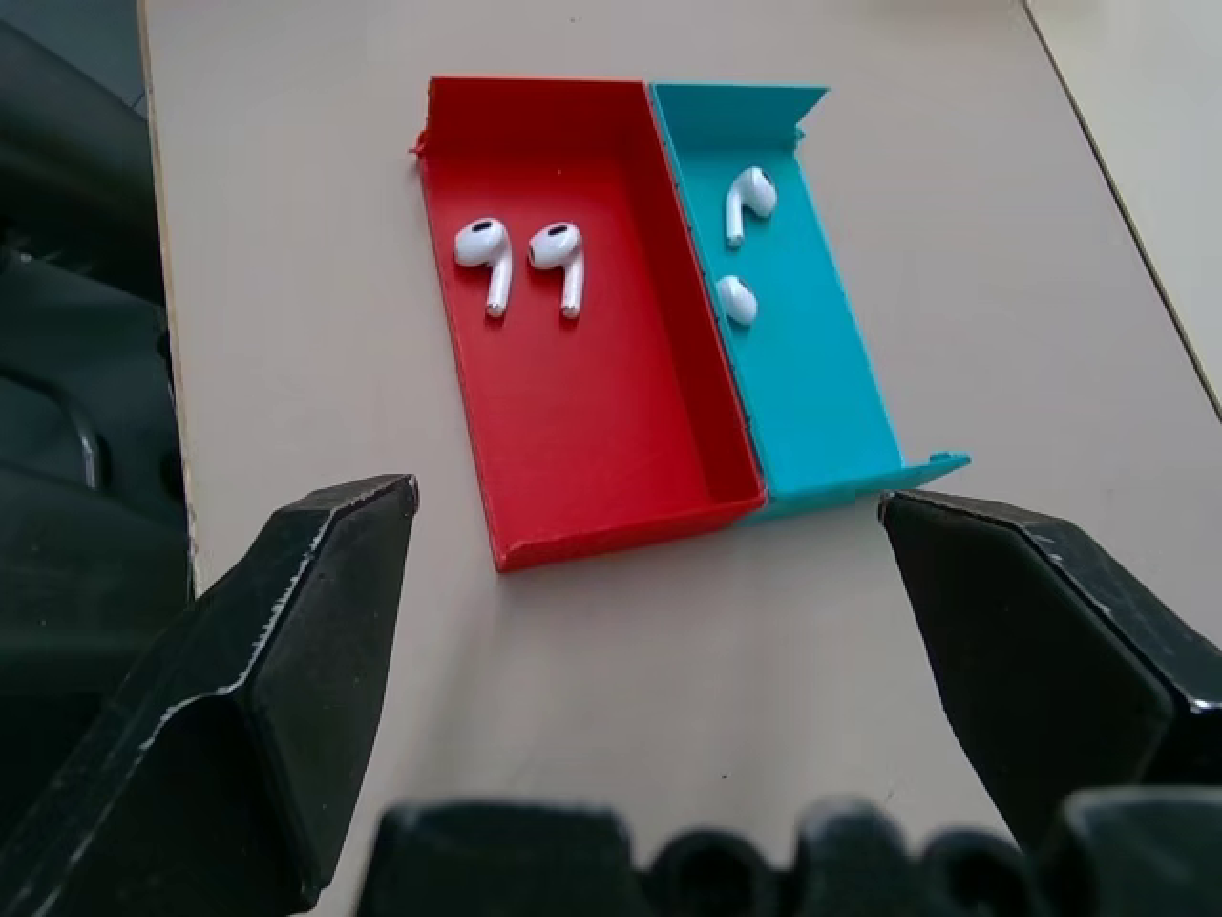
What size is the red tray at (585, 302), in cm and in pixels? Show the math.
Real span: about 14.5 cm
Edges: (542, 81), (633, 544)
Span in pixels = sqrt((633 - 542)^2 + (544 - 81)^2) = 472 px
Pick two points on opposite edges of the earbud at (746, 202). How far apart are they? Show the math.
Real span: about 2.2 cm
Edges: (725, 224), (769, 180)
Span in pixels = sqrt((769 - 725)^2 + (224 - 180)^2) = 62 px
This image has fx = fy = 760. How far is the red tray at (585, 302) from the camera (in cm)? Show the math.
Distance from the camera = focal length * real span / span in pixels = 760 * 14.5 / 472 = 23.3 cm
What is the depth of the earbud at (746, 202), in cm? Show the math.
Distance from the camera = focal length * real span / span in pixels = 760 * 2.2 / 62 = 27.0 cm
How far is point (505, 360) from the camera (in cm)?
23.8
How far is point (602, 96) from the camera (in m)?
0.240
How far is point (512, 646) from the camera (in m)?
0.206
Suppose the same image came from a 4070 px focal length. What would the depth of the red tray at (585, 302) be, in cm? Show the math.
Distance from the camera = focal length * real span / span in pixels = 4070 * 14.5 / 472 = 125.0 cm
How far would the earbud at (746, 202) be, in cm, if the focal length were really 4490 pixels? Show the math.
Distance from the camera = focal length * real span / span in pixels = 4490 * 2.2 / 62 = 159.3 cm
